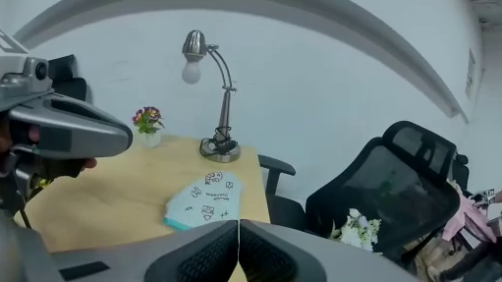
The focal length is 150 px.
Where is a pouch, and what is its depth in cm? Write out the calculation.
Position in the image: (202, 199)
Endpoints: (165, 208), (241, 192)
Size in pixels = √((241 − 165)² + (208 − 192)²) = 78 px
True size ≈ 15.7 cm
Distance = focal length × true size / size in pixels = 150 × 15.7 / 78 = 30.2 cm
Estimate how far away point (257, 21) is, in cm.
59.0
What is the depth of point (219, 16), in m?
0.57
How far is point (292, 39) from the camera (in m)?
0.63
